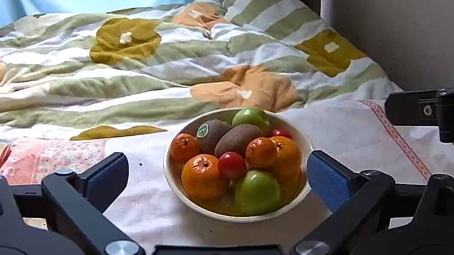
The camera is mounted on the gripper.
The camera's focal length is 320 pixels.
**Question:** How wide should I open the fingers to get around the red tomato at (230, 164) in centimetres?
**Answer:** approximately 3.2 cm

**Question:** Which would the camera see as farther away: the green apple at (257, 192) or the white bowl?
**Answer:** the white bowl

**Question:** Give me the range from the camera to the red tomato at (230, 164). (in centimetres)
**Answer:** approximately 35.6 cm

